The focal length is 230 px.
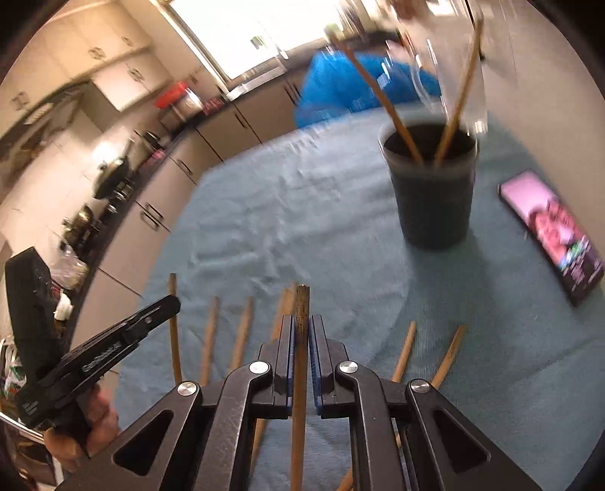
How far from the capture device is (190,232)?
1.424 feet

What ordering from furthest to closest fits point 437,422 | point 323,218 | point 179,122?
1. point 179,122
2. point 323,218
3. point 437,422

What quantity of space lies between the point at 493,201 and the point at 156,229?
1290 mm

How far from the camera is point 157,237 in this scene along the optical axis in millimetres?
1044

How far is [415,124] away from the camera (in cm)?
15.9

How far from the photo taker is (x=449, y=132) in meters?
0.137

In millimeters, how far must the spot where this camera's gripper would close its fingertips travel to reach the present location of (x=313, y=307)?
98

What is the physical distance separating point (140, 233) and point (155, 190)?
0.879 feet

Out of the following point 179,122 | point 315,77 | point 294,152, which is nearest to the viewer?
point 294,152

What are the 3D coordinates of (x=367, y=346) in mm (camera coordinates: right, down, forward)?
(59, 72, 181)

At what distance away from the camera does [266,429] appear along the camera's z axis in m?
0.172

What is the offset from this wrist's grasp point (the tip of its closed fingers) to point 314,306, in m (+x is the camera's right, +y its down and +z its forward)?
(0.015, 0.008, 0.096)

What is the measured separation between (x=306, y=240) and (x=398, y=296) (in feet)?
0.428

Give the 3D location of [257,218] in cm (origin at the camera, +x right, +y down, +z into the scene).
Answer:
(-6.3, -6.7, 35.0)

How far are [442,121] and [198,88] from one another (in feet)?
7.071

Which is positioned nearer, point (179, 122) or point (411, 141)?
point (411, 141)

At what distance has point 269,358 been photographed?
0.288 ft

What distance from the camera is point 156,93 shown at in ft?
4.514

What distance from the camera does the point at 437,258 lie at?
19.2 cm

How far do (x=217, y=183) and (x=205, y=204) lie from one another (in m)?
0.069

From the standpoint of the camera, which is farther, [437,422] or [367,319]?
[367,319]

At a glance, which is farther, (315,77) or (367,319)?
(315,77)

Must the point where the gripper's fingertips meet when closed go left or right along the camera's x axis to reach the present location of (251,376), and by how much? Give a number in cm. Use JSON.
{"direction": "left", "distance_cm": 1.7}

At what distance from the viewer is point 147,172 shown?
1086mm

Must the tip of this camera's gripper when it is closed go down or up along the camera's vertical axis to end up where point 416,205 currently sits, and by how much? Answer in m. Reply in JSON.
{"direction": "up", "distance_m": 0.081}

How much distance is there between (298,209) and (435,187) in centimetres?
20.5

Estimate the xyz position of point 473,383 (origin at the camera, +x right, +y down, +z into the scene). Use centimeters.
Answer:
(13.4, 9.3, 12.1)
